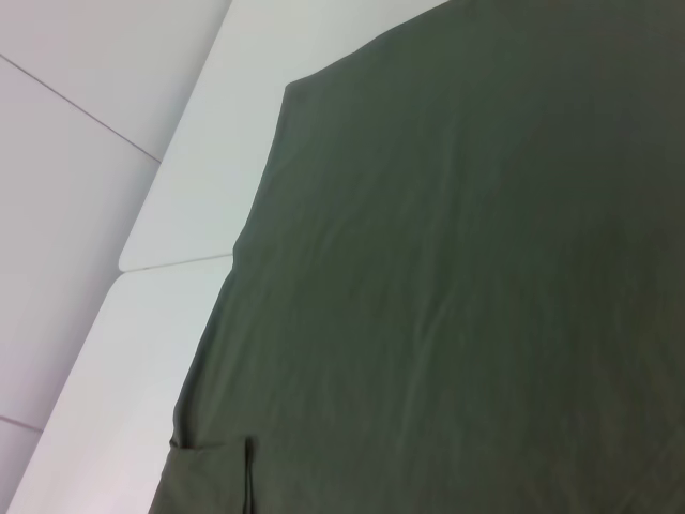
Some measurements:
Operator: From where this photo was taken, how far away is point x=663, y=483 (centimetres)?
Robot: 29 cm
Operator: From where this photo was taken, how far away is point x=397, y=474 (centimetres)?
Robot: 39 cm
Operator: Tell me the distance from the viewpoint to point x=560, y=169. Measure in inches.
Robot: 16 in
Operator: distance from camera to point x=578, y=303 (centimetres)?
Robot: 36 cm
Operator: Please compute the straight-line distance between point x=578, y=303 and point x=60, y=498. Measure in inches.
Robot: 22 in
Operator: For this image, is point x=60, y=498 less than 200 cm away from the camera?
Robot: yes
